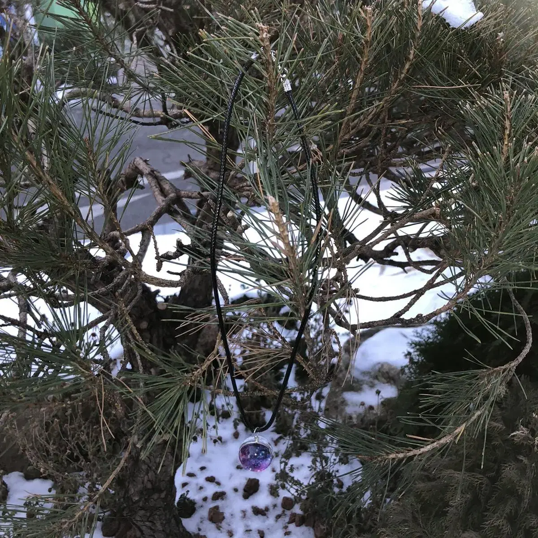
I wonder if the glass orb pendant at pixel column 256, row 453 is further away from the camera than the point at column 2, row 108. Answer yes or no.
yes
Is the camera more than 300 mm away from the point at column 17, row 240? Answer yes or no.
yes
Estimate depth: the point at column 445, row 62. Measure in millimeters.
464 mm.
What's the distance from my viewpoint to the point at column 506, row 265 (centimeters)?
Roughly 41.5 cm.
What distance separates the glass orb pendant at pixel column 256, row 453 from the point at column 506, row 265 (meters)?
Somewhere around 0.197 m.
